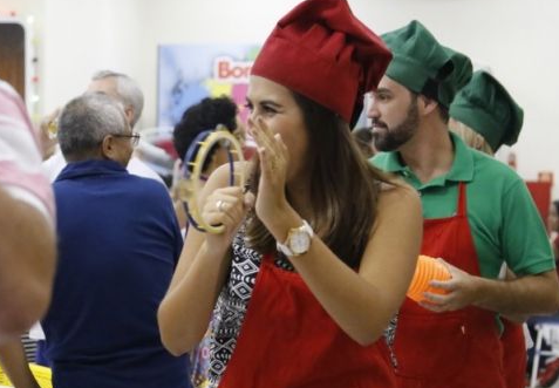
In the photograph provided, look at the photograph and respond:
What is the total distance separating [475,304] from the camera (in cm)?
297

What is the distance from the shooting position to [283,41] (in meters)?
2.19

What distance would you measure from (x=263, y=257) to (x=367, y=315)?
247 mm

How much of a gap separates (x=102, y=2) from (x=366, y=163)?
36.4ft

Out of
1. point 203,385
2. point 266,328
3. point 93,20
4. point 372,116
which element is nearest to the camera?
point 266,328

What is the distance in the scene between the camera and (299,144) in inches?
86.4

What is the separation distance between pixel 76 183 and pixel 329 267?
1.56 m

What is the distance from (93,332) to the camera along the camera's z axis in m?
3.26

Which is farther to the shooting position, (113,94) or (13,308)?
(113,94)

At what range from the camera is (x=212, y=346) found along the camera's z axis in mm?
2183

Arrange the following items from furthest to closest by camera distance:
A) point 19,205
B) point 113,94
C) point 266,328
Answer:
point 113,94
point 266,328
point 19,205

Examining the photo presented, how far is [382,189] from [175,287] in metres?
0.43

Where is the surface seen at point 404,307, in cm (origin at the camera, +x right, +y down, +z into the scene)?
(32, 29, 306)

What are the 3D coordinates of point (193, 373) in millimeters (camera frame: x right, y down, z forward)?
(-293, 616, 4118)

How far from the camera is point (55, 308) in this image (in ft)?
10.8

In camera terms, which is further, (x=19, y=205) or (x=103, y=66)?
(x=103, y=66)

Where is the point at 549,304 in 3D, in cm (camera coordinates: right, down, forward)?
(71, 29, 313)

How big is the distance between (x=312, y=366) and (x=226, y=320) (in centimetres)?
18

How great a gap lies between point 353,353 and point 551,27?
37.1ft

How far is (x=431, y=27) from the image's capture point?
1314cm

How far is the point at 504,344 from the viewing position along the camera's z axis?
11.5 ft

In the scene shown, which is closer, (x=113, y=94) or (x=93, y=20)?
(x=113, y=94)

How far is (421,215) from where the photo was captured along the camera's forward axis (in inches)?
88.7
